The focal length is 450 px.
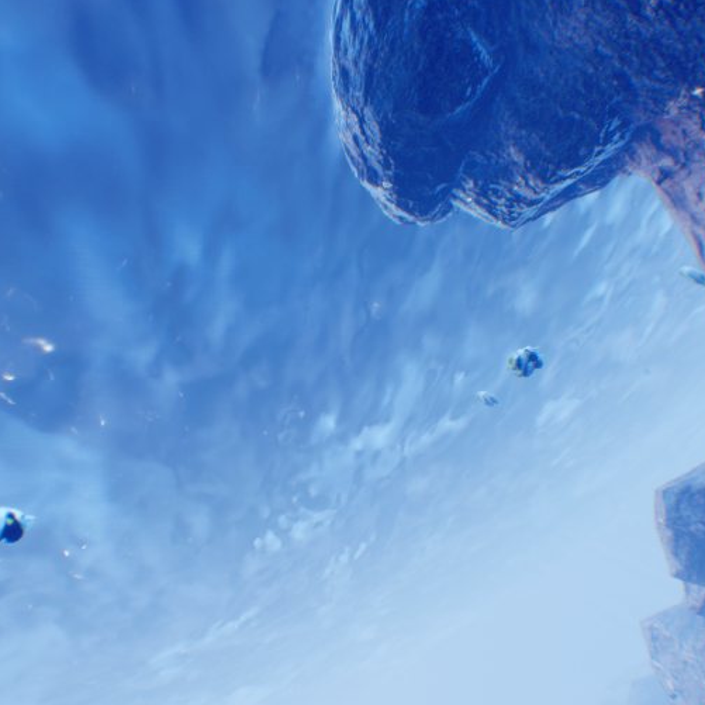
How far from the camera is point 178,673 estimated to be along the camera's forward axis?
75.4 feet

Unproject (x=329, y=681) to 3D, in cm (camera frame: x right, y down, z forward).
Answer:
(-242, 3455, 4419)

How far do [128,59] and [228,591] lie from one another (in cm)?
2037

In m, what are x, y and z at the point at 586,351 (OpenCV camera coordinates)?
(10.94, 0.08, 22.52)

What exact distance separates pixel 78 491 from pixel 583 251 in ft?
59.0

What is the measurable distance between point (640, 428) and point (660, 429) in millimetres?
5411

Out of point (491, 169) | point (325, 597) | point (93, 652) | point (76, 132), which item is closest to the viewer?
point (491, 169)

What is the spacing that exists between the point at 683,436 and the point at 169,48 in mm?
56256

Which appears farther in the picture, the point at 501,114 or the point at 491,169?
the point at 491,169

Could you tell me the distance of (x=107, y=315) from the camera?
359 inches

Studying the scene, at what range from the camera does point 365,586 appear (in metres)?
29.2

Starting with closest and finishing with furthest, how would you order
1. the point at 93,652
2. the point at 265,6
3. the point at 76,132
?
the point at 76,132, the point at 265,6, the point at 93,652

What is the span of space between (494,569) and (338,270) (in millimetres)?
45431

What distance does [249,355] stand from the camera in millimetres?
11790

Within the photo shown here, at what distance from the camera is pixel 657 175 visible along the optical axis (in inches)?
250

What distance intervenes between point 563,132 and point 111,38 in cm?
644

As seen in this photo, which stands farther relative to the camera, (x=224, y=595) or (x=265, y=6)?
(x=224, y=595)

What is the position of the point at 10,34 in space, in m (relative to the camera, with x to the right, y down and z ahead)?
(-4.69, -4.31, 6.16)

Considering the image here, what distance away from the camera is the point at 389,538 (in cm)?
2565

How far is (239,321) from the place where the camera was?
10980 millimetres

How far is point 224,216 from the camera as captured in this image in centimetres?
923

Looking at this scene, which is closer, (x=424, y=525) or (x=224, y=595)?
(x=224, y=595)

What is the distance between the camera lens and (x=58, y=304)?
8.46 m
